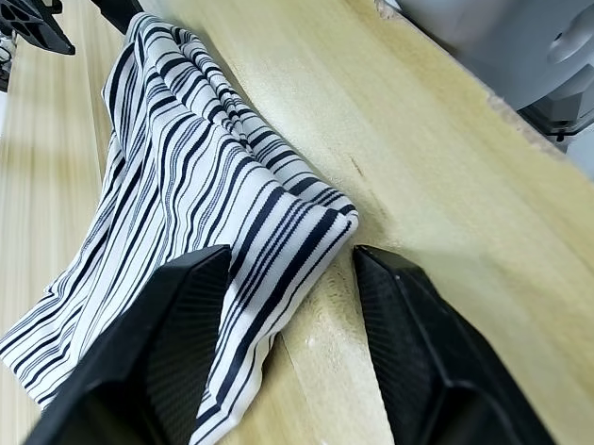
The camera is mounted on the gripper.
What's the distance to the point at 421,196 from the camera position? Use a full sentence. The distance between the lens and the point at 421,196 is 3.6 inches.
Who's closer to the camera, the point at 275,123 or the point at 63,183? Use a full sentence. The point at 275,123 and the point at 63,183 differ in depth, and the closer of them is the point at 275,123.
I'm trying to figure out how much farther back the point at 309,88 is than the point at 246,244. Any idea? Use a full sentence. The distance from the camera to the point at 309,88 exceeds that to the point at 246,244 by 0.9 inches.
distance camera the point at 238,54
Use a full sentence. The distance from the camera to the point at 238,54 is 6.3 inches.
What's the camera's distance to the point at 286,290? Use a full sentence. The picture puts the point at 286,290 at a depth of 3.8 inches.
